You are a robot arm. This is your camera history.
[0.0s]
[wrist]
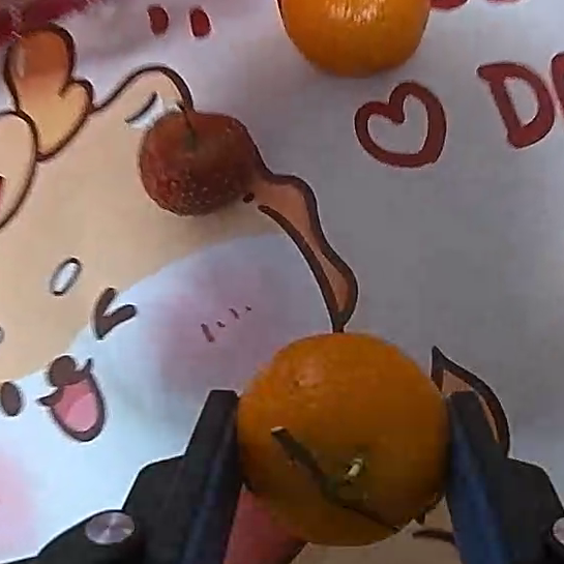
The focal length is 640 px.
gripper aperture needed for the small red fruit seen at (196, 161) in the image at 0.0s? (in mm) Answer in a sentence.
I'd put it at 33 millimeters.

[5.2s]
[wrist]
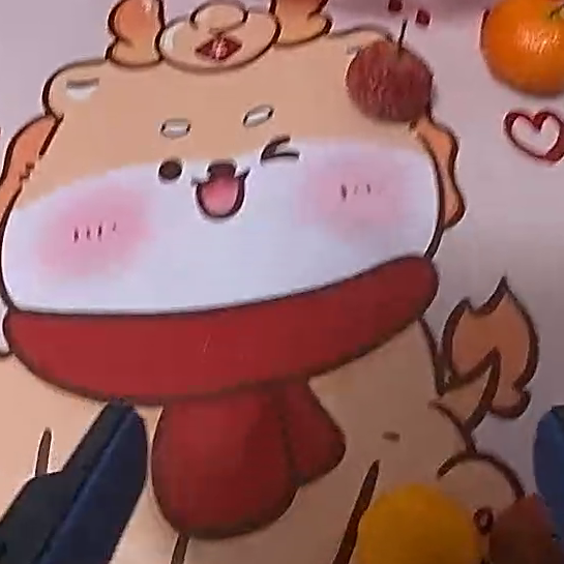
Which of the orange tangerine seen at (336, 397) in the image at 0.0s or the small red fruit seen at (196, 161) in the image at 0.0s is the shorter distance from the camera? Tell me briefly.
The orange tangerine, by the look of it.

